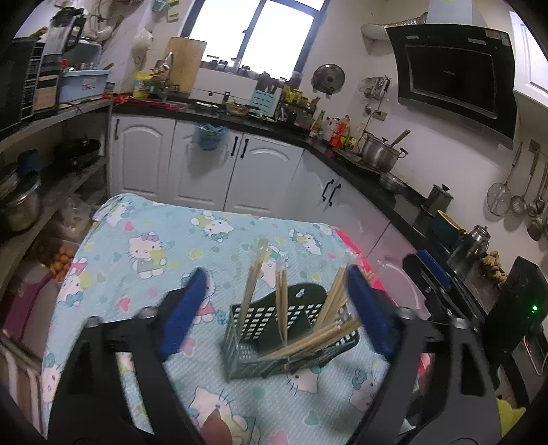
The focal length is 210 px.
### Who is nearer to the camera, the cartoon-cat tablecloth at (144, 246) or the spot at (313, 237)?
The cartoon-cat tablecloth at (144, 246)

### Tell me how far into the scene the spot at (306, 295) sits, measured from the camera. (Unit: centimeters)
About 27 cm

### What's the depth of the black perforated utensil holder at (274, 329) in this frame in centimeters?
About 26 cm

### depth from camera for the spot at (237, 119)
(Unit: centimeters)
About 124 cm

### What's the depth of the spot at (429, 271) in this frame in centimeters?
About 14 cm

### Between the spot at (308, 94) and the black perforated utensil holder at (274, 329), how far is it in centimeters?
About 187 cm

